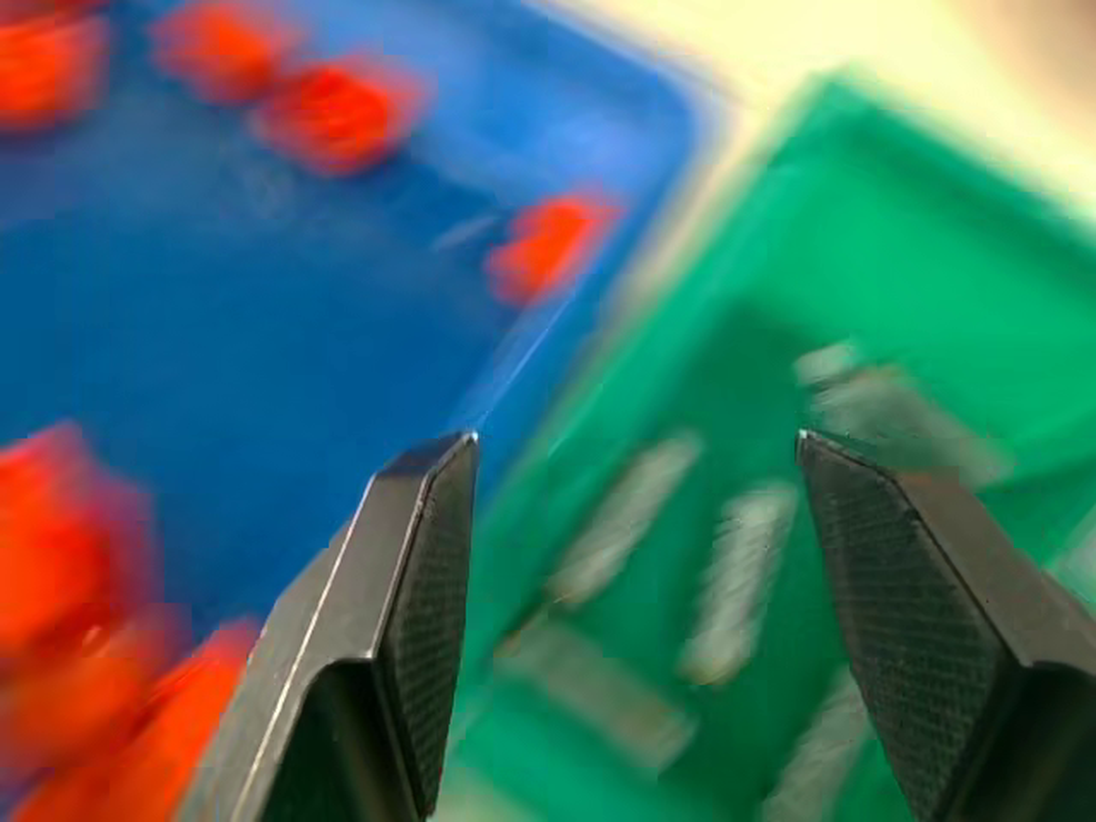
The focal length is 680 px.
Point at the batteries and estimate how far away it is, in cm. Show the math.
Location: (740, 579)
Endpoints: (707, 684), (768, 483)
Apparent size = √((768 - 707)² + (684 - 483)²) = 210 px
Actual size ≈ 5.6 cm
Depth = focal length × actual size / apparent size = 680 × 5.6 / 210 = 18.1 cm
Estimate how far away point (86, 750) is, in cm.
13.2
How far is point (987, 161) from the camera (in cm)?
14.7
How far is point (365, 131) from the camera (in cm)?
20.8
